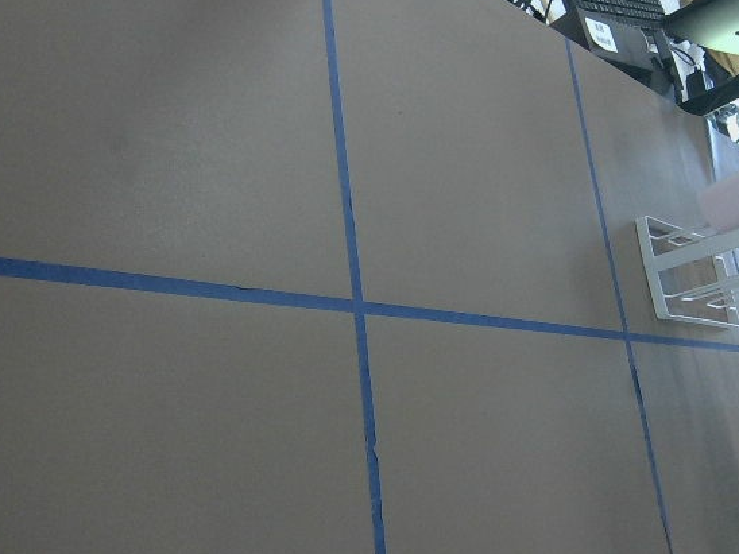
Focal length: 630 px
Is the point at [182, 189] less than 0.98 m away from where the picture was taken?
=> yes
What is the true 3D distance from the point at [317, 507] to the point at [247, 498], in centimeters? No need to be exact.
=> 5
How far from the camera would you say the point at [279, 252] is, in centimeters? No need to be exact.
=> 43
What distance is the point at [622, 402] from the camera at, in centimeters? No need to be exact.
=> 67
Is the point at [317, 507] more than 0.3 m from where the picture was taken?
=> yes
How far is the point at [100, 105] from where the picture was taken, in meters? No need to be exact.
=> 0.38
